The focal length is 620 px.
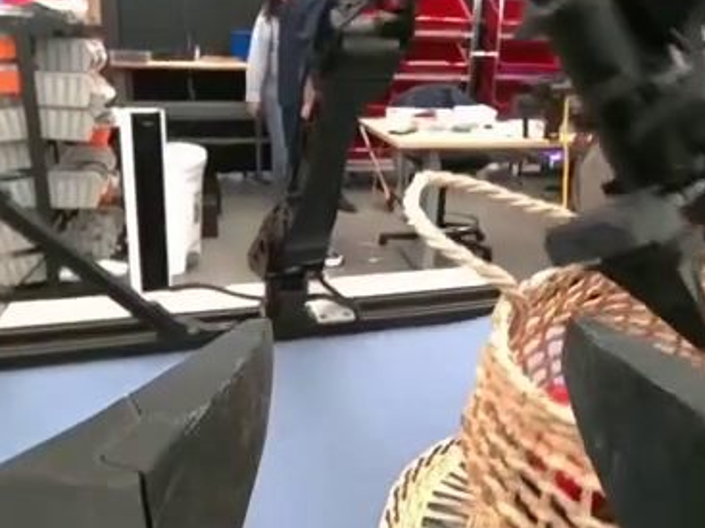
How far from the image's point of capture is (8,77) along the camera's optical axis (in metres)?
2.18

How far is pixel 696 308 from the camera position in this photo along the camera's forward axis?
0.32 meters

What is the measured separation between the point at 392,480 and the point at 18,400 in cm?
37.8

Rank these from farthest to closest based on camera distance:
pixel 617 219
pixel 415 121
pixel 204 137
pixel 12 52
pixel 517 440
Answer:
pixel 204 137, pixel 415 121, pixel 12 52, pixel 517 440, pixel 617 219

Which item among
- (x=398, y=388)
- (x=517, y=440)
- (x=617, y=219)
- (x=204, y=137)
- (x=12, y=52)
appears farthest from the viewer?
(x=204, y=137)

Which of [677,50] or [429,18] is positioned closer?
[677,50]

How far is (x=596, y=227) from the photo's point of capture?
29.6 cm

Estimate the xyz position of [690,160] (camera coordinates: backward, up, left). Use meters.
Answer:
(-0.319, 0.054, -0.176)

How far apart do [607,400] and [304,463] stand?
0.49m

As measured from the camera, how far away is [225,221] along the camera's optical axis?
11.932 feet

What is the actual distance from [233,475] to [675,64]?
0.33 meters

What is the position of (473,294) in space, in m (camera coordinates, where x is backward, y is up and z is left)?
(-0.864, -0.042, -0.168)

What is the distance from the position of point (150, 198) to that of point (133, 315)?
1.69m

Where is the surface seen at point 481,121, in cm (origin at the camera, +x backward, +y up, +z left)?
(-275.6, 63.9, -57.7)

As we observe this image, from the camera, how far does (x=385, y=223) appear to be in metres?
3.52

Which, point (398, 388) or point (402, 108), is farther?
point (402, 108)

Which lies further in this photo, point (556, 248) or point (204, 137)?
point (204, 137)

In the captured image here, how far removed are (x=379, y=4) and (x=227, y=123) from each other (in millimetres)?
3185

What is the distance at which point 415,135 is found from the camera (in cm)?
259.0

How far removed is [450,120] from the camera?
273.1 cm

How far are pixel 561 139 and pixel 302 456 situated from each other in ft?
7.72

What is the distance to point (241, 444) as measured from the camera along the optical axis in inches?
3.43

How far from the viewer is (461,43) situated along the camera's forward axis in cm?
393.9
